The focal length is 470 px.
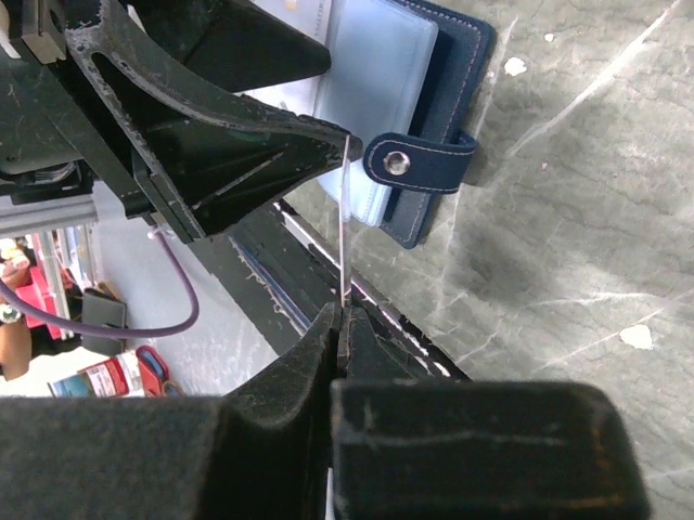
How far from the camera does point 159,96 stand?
0.133 meters

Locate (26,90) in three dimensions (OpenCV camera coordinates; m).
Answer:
(-0.090, -0.048, 0.134)

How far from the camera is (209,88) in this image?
0.157 metres

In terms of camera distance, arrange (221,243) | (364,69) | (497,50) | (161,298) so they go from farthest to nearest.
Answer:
(161,298) → (221,243) → (364,69) → (497,50)

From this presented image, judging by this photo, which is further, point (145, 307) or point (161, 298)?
point (145, 307)

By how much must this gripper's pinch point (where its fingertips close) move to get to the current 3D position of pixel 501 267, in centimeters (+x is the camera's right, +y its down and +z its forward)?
(6.6, -1.5, 4.7)

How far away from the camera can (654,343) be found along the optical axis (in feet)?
0.513

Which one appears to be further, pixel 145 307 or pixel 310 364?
pixel 145 307

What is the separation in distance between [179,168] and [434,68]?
0.348 feet

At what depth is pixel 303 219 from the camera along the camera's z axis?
306 mm

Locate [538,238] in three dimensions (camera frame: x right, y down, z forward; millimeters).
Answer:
(74, -8, 180)

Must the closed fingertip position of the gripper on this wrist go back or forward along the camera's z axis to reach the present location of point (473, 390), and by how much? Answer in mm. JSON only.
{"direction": "back", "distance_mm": 116}

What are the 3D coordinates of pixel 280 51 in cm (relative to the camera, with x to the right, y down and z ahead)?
(-3.1, -9.8, 22.1)

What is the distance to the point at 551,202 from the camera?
0.172 metres

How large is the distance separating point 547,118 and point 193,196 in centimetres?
13.5

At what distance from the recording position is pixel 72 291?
1298 mm

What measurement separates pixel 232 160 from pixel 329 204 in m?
0.099

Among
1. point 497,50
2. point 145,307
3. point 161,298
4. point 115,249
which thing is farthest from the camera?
point 115,249

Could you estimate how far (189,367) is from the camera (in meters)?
0.566

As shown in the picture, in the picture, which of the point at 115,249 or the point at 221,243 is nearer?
the point at 221,243

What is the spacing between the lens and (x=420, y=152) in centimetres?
17.8

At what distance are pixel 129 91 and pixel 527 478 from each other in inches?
5.90

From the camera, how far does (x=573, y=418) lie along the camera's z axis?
0.032 metres

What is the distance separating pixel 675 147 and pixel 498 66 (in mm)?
69

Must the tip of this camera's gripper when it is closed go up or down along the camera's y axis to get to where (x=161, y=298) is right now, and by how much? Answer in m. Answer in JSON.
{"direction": "down", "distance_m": 0.029}

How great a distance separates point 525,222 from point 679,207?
53 mm

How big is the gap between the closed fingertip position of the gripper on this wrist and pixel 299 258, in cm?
17.2
